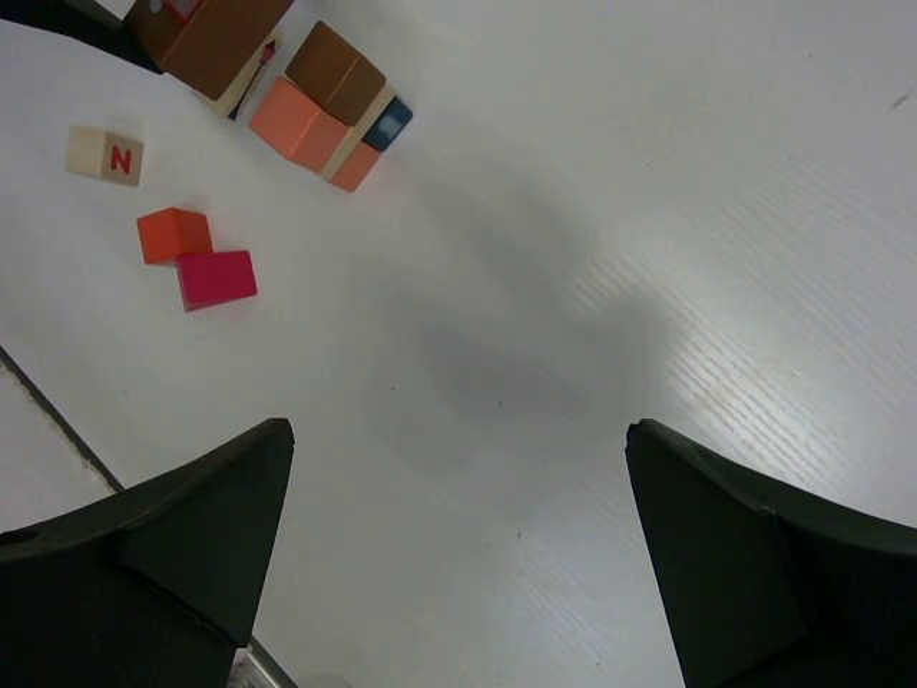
Robot, how far forward along the tool axis is the dark brown block at 330,70 from your fingertips?
Answer: Roughly 18.4 cm
What's the z-distance of the pale wood block at 101,154 from the camera?
Answer: Roughly 35.2 cm
Relative to where the hand is now, is the red-orange cube at 174,232 left or right?
Answer: Left
Checking alignment with the magenta block at 211,278: does the arm go left or right?
Answer: Left
Tell me whether the pale wood block at 101,154 is left or right of the end effector.
Answer: Left
how much do we shift the wrist sideways to center the fingers on the dark brown block at 330,70
Answer: 5.9 cm to the left
How far in the gripper's pointing direction does the red-orange cube at 174,232 lie beyond the fingertips?
Answer: Roughly 19.9 cm
